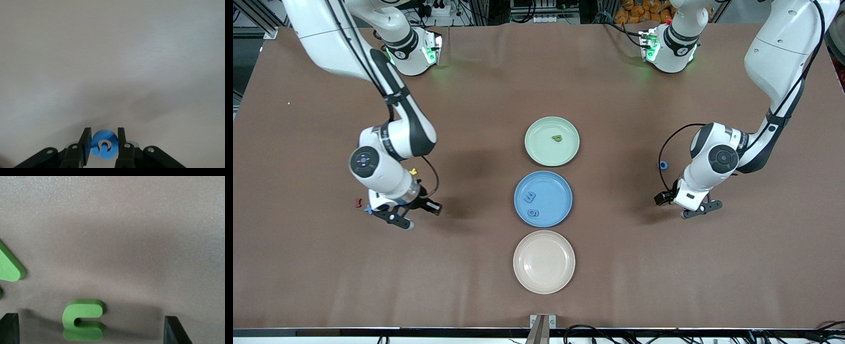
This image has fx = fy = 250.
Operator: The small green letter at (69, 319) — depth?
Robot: 14.6cm
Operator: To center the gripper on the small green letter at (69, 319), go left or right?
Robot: left
